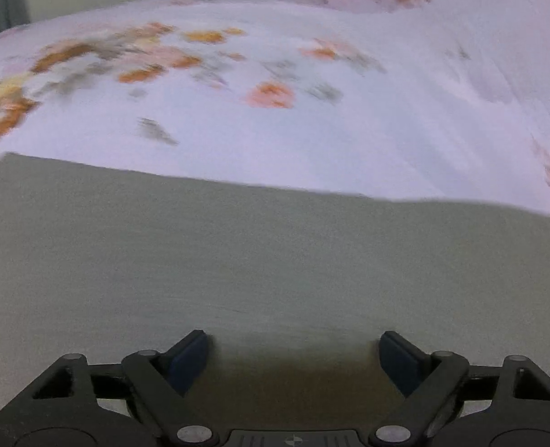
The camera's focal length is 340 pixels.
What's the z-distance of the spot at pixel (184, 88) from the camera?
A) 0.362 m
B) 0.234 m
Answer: A)
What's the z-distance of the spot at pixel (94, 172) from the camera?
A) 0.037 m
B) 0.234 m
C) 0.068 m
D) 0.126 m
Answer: B)
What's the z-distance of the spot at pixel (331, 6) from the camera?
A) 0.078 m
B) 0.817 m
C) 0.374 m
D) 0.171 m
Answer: B)
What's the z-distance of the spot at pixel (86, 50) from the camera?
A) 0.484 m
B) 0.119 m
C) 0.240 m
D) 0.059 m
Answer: A)
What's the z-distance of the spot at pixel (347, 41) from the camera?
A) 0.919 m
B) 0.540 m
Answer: B)
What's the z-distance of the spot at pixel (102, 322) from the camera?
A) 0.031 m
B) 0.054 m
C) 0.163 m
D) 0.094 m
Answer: C)
